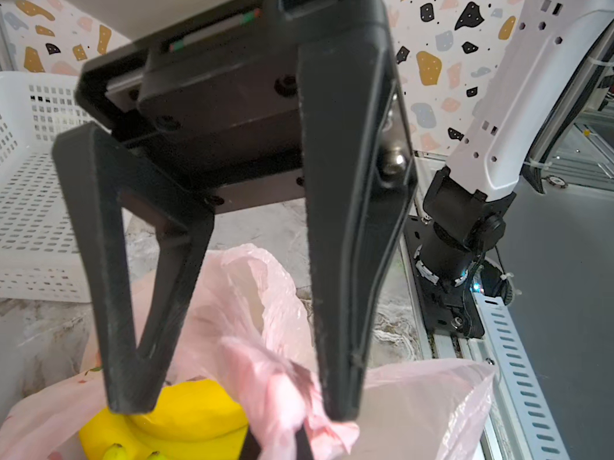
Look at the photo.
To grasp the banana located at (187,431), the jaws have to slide left.
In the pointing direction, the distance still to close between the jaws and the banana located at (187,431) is five inches.
